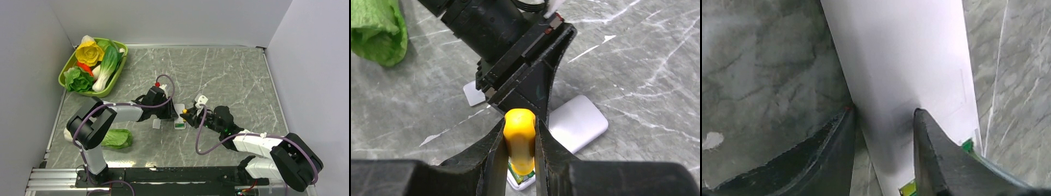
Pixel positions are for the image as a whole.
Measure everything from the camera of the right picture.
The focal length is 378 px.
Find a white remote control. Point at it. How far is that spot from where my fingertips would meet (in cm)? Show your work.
Where the fingertips would meet: pixel (884, 116), depth ≈ 14.9 cm
White remote control: pixel (891, 31), depth ≈ 13.4 cm
Ahead = object depth - fingertip depth = 13.4 - 14.9 = -1.5 cm
Right of the fingertips ≈ 0.3 cm
Down from the fingertips ≈ -3.2 cm
Distance = sqrt(ahead^2 + right^2 + down^2) = sqrt((-1.5)^2 + 0.3^2 + (-3.2)^2) = 3.5 cm
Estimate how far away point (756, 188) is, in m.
0.07
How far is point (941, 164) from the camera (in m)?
0.09
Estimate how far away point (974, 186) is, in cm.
7.5
